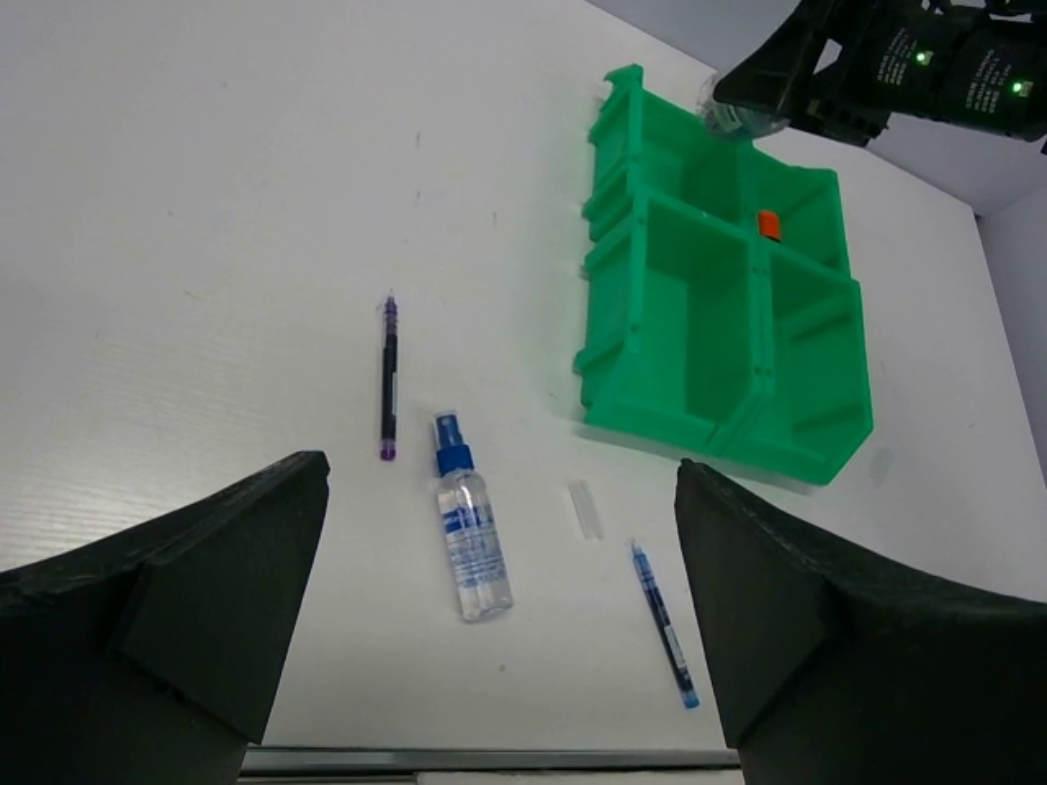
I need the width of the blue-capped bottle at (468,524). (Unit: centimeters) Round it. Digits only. 3
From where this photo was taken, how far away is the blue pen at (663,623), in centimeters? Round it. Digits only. 46
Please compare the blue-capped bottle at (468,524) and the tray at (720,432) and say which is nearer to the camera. blue-capped bottle
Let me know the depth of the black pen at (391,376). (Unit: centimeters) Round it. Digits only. 43
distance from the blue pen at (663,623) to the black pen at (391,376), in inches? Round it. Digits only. 10
